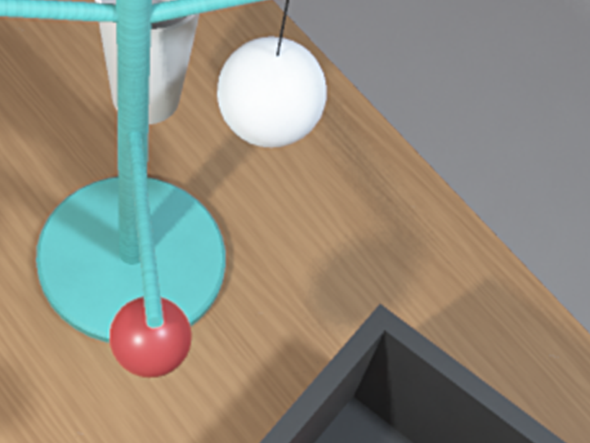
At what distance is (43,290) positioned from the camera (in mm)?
845

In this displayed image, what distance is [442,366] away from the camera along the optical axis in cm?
73.3

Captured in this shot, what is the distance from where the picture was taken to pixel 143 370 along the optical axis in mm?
618

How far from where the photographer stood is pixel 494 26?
1.992m

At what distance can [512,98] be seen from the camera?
6.292 ft

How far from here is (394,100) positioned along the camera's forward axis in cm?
188.4

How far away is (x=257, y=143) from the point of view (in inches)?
27.62
